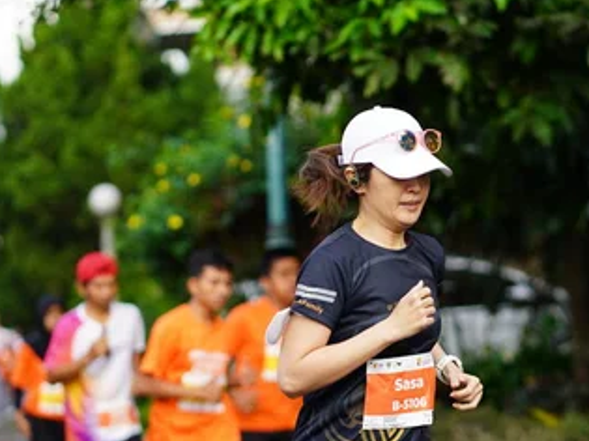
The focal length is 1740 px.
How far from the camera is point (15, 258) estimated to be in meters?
37.5

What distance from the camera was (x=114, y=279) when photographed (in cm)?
875

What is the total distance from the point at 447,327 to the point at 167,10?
7.56 m

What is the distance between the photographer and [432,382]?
4.48m

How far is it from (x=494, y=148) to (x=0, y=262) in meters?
28.5

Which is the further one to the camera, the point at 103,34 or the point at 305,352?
the point at 103,34

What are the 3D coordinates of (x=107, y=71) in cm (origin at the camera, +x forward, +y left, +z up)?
(3678, 391, 311)

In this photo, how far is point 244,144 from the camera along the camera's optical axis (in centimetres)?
1713

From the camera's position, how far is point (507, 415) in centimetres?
1205

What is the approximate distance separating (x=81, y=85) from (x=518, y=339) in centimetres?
2262

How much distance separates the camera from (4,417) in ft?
86.0

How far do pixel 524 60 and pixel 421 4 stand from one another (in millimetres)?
992

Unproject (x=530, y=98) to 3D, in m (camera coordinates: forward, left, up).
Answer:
(8.91, -1.21, 0.63)

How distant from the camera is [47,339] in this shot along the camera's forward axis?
11.6 m

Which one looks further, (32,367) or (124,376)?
(32,367)

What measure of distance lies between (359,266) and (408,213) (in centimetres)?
18

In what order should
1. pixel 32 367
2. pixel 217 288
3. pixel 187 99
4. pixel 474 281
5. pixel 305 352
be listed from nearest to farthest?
1. pixel 305 352
2. pixel 217 288
3. pixel 32 367
4. pixel 474 281
5. pixel 187 99

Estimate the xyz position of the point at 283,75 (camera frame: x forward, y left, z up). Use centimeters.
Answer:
(1001, 6, 83)

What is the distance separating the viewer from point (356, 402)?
14.4 feet

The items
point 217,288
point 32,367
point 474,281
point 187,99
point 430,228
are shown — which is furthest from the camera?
point 187,99

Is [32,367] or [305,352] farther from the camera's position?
[32,367]

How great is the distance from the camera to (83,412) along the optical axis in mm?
8640

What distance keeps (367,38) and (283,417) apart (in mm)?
1881
